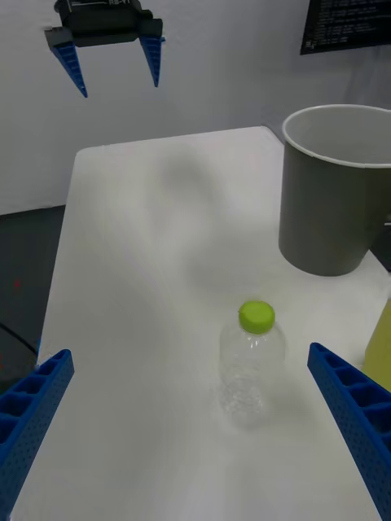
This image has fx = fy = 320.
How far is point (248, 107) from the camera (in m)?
1.826
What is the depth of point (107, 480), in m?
0.360
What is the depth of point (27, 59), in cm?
145.3
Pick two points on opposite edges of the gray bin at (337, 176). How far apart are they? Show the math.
Actual size ≈ 28.7 cm
Edges: (332, 275), (339, 105)
Size in pixels = sqrt((339 - 332)^2 + (275 - 105)^2) = 170 px
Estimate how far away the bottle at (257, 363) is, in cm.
30.5
